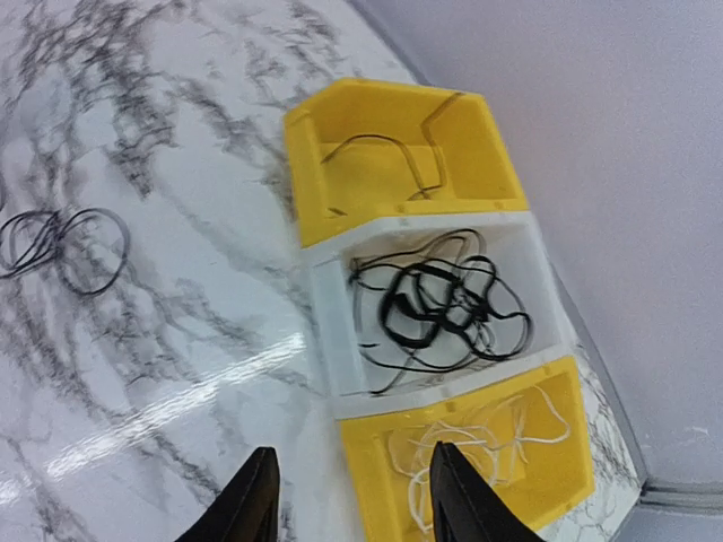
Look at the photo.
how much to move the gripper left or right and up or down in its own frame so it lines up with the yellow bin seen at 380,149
To center the yellow bin seen at 380,149 on the tool axis, the gripper moves 2.7cm to the right and 3.2cm up.

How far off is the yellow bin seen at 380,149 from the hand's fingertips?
The fingertips are 31.4cm from the yellow bin seen at 380,149.

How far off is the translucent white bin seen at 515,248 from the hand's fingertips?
The fingertips are 25.5cm from the translucent white bin seen at 515,248.

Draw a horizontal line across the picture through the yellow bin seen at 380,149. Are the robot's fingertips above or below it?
In the picture, the robot's fingertips are below the yellow bin seen at 380,149.

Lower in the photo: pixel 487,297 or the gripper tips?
The gripper tips are lower in the photo.

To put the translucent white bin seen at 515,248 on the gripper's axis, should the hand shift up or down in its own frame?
In the gripper frame, the vertical direction toward the translucent white bin seen at 515,248 is down.

